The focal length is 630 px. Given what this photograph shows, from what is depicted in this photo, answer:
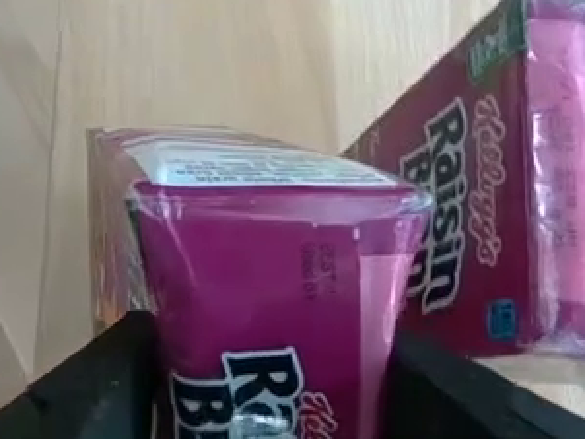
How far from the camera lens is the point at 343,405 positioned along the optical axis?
0.289ft

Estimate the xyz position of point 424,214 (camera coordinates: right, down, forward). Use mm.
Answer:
(18, -1, 94)

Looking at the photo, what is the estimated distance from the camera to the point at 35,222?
1.138 ft

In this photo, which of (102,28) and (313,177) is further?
(102,28)

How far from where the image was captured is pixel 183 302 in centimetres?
8.2

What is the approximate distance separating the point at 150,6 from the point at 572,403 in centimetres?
35.4

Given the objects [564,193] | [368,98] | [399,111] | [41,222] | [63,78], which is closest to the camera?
[564,193]

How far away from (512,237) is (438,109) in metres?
0.045

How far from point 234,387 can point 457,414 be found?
28mm

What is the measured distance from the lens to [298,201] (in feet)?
0.284

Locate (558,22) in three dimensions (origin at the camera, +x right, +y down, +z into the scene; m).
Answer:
(0.051, -0.038, 0.131)

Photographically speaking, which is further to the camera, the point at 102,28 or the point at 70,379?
the point at 102,28

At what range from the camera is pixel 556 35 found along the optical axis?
0.130 metres

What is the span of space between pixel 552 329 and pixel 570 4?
0.065 meters

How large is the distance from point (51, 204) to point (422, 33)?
168mm

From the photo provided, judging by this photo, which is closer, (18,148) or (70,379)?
(70,379)

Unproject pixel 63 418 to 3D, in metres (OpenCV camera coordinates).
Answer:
(-0.024, 0.021, 0.063)

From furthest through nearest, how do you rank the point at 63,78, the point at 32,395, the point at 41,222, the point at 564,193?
the point at 41,222
the point at 63,78
the point at 564,193
the point at 32,395

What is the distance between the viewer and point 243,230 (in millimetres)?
84

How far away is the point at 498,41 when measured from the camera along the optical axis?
0.137 metres

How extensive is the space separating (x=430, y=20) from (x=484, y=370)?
0.222 m

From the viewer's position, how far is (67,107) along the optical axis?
219 mm

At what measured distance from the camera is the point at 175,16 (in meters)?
0.242
